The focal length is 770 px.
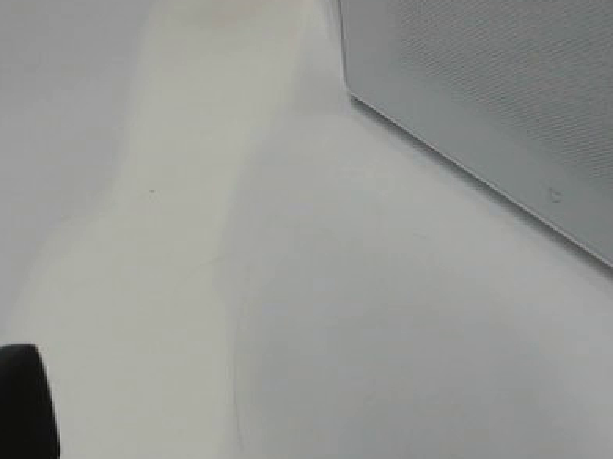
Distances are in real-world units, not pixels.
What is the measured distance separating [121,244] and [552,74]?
0.278m

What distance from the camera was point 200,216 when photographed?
49.7cm

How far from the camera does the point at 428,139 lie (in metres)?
0.483

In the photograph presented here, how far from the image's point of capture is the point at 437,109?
1.493 ft

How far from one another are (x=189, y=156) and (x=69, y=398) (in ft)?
0.609

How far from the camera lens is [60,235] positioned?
0.501 meters

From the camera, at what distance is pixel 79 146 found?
0.557 m

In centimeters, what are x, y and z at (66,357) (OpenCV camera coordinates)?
(-13.1, 7.0, 43.8)

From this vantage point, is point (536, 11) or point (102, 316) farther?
point (102, 316)

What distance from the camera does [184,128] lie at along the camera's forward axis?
0.556m

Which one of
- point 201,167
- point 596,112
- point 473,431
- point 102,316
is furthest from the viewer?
point 201,167

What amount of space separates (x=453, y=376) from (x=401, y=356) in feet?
0.098

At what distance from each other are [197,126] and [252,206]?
93 millimetres

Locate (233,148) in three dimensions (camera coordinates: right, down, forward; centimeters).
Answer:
(-5.0, -5.5, 53.6)

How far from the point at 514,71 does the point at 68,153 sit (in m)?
0.322

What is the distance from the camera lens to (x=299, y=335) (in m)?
0.428

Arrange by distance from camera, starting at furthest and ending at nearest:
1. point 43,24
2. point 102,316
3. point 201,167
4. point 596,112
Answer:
point 43,24 → point 201,167 → point 102,316 → point 596,112

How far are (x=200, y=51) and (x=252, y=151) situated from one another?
0.423ft

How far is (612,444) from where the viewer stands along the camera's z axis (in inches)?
14.31

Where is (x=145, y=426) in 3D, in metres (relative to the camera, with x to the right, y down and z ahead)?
(-0.082, 0.101, 0.404)

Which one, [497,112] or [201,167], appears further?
[201,167]

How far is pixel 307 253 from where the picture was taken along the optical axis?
1.528 feet

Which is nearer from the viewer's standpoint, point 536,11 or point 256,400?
point 536,11
